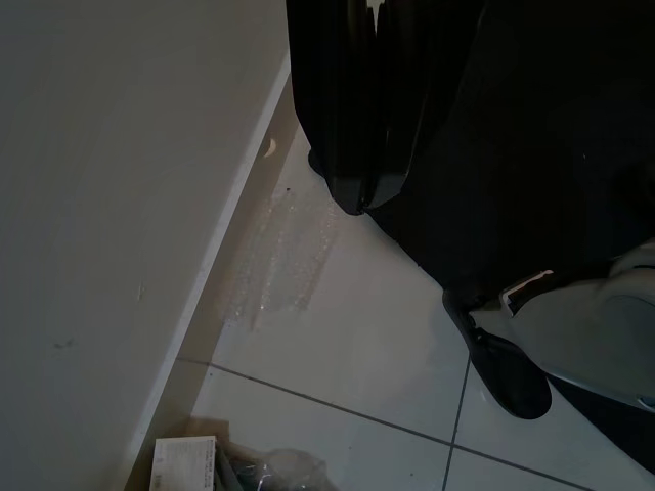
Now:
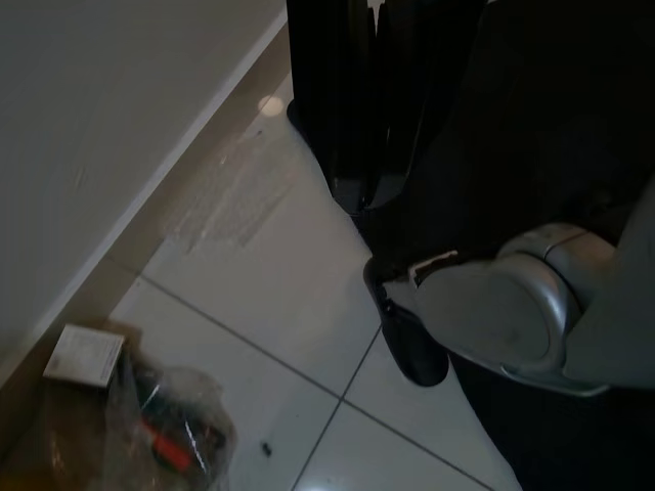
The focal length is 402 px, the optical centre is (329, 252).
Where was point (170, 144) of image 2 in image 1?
[210, 230]
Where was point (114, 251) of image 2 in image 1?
[183, 351]
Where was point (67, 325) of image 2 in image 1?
[157, 439]
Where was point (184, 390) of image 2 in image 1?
[288, 474]
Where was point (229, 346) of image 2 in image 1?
[320, 416]
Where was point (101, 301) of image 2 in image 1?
[182, 403]
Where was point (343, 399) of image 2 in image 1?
[454, 445]
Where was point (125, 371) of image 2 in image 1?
[225, 471]
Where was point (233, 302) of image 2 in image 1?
[311, 369]
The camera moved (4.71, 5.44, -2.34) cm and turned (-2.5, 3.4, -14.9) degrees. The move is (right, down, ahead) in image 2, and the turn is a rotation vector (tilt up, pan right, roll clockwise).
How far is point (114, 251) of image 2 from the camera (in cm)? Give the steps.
Match in image 1: (183, 351)
Lens distortion: small
Corrected for the turn = (183, 351) rotated by (2.5, -3.4, 14.9) degrees = (138, 291)
Disparity in y = 291 - 251 = 40 px
Pixels from centre = 291 - 252 = 39 px
Depth = (focal length × move down - pixels from centre × move ahead) / disparity = (402 × 5.44 - 39 × (-2.34)) / 40 = (2186.88 - (-91.26)) / 40 = 2278.14 / 40 = 57.0 cm
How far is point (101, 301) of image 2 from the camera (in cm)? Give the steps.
Match in image 1: (182, 403)
Lens distortion: small
Corrected for the turn = (182, 403) rotated by (2.5, -3.4, 14.9) degrees = (124, 341)
Disparity in y = 341 - 301 = 40 px
Pixels from centre = 341 - 252 = 89 px
Depth = (focal length × move down - pixels from centre × move ahead) / disparity = (402 × 5.44 - 89 × (-2.34)) / 40 = (2186.88 - (-208.26)) / 40 = 2395.14 / 40 = 59.9 cm
